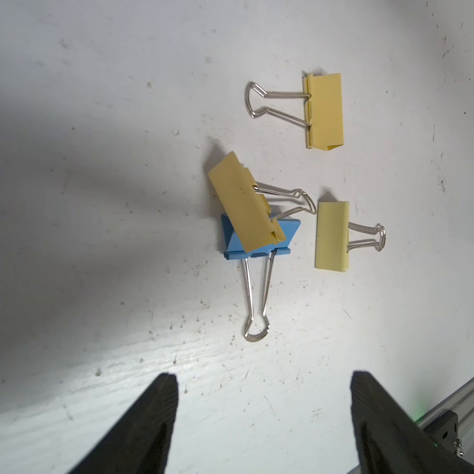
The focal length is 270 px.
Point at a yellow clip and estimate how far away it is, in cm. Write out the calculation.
Location: (247, 206)
Endpoints: (222, 159), (266, 245)
Apparent span = √((266 − 222)² + (245 − 159)²) = 97 px
True span ≈ 5.2 cm
Depth = focal length × true span / apparent span = 270 × 5.2 / 97 = 14.5 cm
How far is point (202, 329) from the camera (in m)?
0.160
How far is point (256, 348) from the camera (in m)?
0.183
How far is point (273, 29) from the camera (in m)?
0.190
